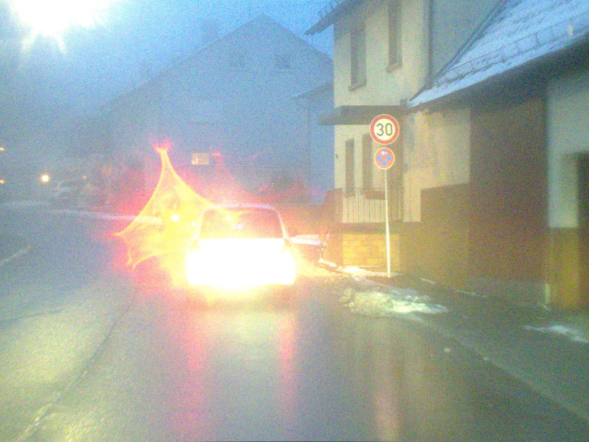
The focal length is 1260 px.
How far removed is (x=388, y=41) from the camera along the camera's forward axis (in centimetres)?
2793

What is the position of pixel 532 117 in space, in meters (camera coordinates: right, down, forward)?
(3.55, -1.53, 18.84)

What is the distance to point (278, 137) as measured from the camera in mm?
66354

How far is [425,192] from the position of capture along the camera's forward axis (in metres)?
25.2

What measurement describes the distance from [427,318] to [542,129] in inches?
152

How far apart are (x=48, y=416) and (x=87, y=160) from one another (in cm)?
6574

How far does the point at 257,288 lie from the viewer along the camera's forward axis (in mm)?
17146

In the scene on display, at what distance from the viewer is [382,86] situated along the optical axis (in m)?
28.7

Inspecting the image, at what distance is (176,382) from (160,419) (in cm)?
172

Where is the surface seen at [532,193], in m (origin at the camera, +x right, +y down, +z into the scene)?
(3.49, -0.39, 18.55)

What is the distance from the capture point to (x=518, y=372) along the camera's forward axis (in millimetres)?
11304

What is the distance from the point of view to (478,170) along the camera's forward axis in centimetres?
2193

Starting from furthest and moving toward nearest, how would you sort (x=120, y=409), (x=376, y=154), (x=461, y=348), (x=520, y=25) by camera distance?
(x=376, y=154), (x=520, y=25), (x=461, y=348), (x=120, y=409)

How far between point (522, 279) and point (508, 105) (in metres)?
2.85

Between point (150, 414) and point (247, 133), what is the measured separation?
56927 millimetres

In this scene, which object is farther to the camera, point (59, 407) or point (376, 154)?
point (376, 154)

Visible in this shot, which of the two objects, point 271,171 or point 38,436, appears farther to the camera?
point 271,171

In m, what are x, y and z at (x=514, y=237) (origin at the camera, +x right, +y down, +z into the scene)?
(3.43, 0.25, 19.67)

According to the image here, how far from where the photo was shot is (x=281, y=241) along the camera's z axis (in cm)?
1730

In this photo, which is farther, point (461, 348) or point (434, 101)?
point (434, 101)

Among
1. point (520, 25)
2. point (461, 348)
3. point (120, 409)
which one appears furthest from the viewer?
point (520, 25)

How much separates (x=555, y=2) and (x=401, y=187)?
486 centimetres

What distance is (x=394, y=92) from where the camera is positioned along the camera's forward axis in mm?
24584
